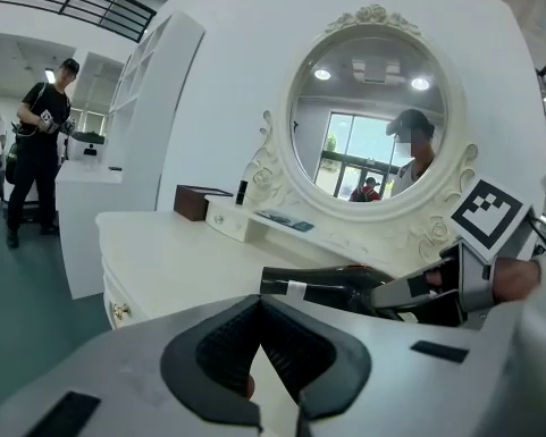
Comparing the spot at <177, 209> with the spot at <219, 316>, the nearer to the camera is the spot at <219, 316>.
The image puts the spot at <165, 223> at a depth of 17.4 inches.
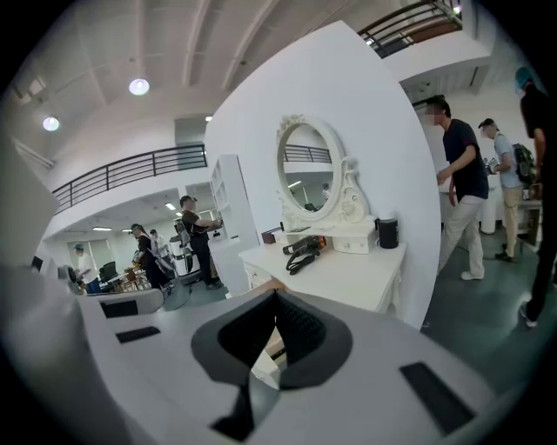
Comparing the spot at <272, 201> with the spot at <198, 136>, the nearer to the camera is the spot at <272, 201>.
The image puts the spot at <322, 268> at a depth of 19.3 inches.
